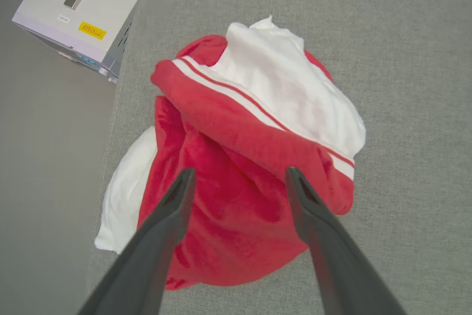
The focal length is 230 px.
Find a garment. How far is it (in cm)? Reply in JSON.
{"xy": [232, 204], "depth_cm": 13.1}
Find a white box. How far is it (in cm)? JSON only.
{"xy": [73, 23], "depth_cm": 45.0}
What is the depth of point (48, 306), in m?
0.61
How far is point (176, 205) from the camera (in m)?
0.08
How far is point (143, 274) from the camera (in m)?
0.06
